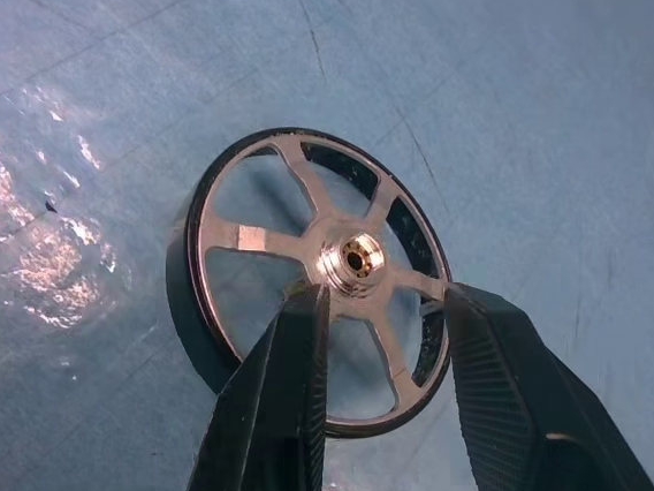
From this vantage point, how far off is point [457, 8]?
around 0.219 metres

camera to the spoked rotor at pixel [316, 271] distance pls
around 0.112 metres

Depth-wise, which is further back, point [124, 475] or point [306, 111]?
point [306, 111]

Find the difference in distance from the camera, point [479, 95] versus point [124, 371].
around 0.096 metres

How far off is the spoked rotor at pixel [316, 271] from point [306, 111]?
around 0.075 metres

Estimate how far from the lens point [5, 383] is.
around 0.102 metres

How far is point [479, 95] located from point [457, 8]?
around 0.047 metres

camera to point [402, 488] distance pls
around 0.140 metres

